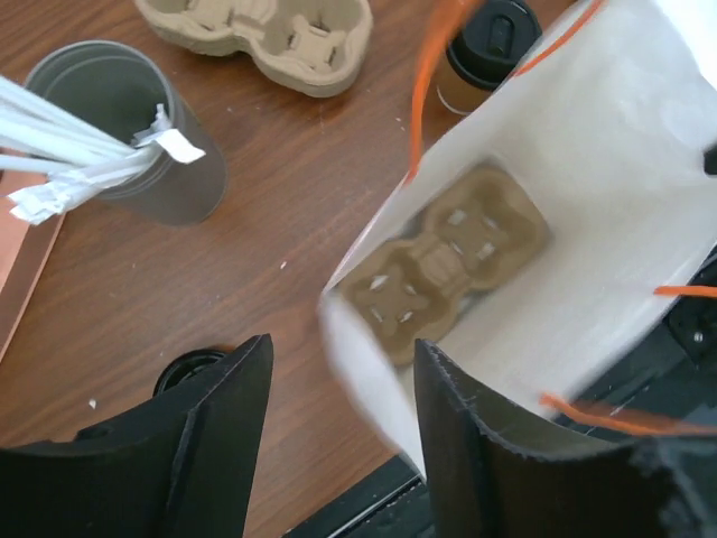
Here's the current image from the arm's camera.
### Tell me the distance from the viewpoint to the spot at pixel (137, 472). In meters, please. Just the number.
0.060

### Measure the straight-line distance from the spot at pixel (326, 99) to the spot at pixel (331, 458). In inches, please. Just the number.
14.8

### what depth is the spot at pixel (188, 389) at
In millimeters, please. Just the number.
96

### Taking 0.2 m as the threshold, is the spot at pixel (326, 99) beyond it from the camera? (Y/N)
Y

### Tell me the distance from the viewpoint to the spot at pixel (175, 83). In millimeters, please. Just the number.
454

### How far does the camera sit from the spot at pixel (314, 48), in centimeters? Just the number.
44.1

